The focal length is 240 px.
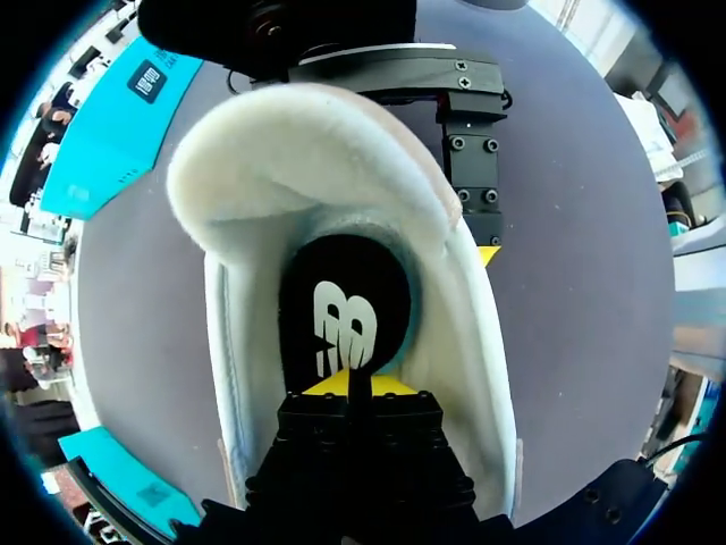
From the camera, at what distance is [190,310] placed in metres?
0.154

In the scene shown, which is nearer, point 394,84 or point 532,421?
point 394,84

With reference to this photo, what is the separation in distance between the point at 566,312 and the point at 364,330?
143 mm

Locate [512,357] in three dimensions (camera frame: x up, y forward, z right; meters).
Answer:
(-0.050, 0.124, 0.095)

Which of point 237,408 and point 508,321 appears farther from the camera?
point 508,321

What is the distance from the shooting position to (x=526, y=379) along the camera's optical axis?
0.397ft

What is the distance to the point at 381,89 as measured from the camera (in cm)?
6.2

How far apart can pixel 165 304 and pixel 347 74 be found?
21.6 centimetres

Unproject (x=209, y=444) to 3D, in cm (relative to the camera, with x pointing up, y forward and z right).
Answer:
(-15.0, 14.4, -13.7)

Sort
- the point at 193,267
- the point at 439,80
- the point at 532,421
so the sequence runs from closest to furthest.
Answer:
the point at 439,80 < the point at 532,421 < the point at 193,267

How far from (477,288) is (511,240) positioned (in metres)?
0.101

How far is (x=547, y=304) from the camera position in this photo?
12.3 centimetres

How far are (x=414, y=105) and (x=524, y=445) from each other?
271mm

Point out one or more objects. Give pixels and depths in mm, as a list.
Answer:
- black insole (347, 305): 95 mm

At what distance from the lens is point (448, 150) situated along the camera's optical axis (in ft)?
0.248

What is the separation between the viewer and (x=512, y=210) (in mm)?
130

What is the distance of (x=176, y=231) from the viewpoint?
162mm

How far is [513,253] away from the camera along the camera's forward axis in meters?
0.128
